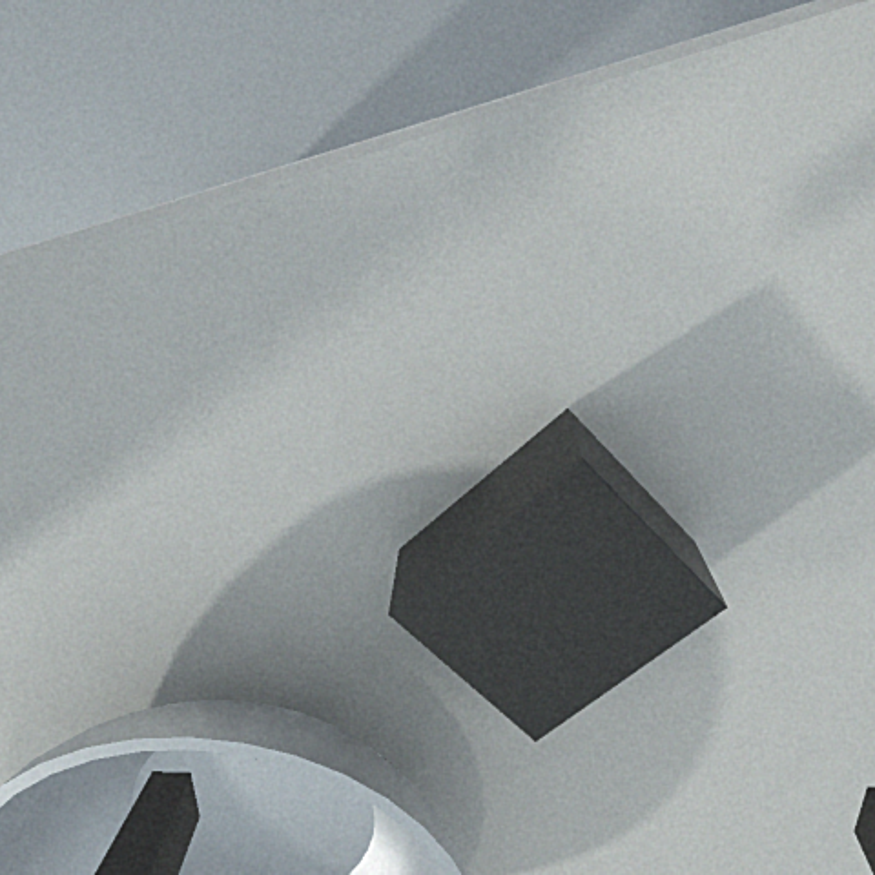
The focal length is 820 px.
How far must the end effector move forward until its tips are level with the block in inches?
2

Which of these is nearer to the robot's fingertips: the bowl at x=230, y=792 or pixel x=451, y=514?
pixel x=451, y=514

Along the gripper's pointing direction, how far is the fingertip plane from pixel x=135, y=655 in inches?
3

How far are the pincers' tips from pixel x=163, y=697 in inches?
5

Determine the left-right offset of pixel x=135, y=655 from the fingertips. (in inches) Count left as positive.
3

